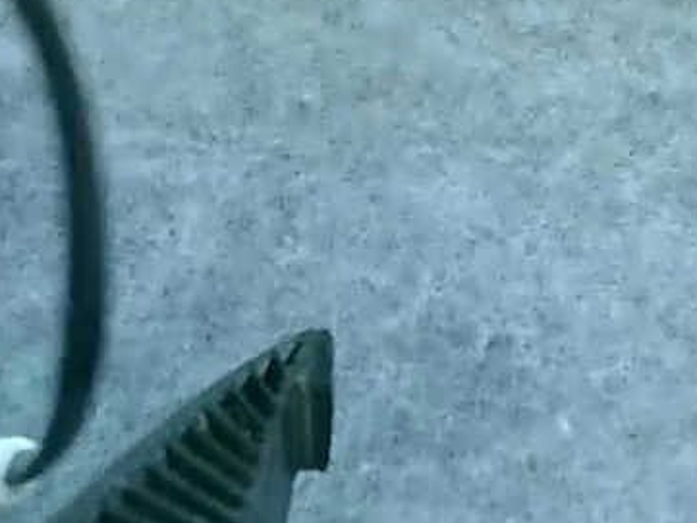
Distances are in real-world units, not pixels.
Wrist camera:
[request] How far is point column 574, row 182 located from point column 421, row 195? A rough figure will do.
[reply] 3 centimeters
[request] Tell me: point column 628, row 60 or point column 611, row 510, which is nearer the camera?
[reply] Point column 611, row 510
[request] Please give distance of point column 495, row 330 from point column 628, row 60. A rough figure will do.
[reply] 7 centimeters
